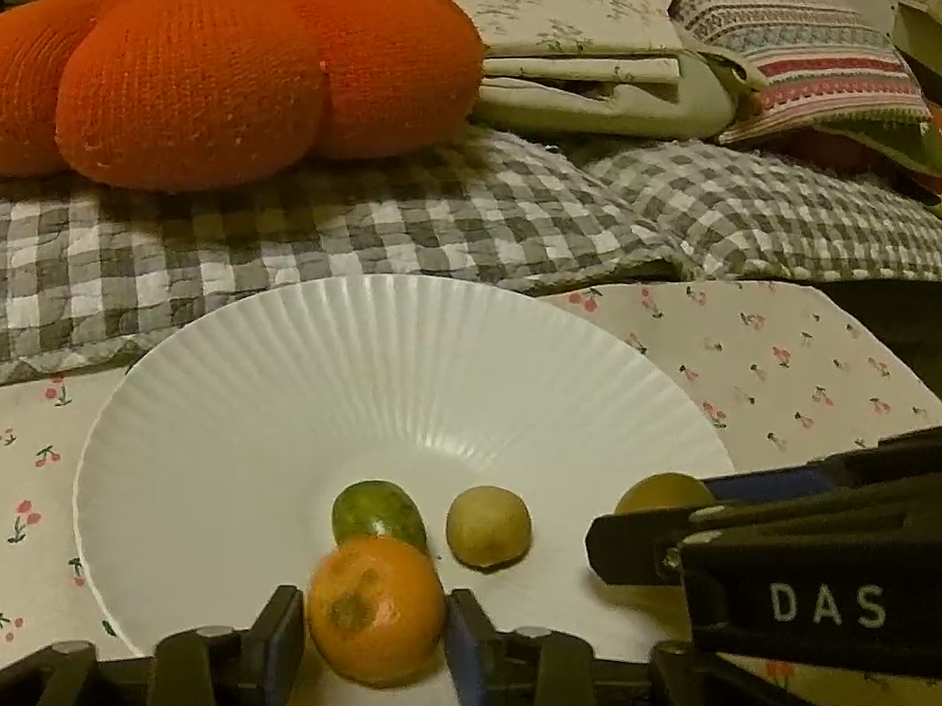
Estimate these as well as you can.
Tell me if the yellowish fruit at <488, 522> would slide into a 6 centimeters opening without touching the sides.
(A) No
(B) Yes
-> (B)
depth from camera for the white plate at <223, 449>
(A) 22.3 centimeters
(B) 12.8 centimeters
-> (A)
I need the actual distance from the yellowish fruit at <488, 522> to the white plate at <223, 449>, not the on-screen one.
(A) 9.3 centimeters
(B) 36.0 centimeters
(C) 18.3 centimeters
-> (A)
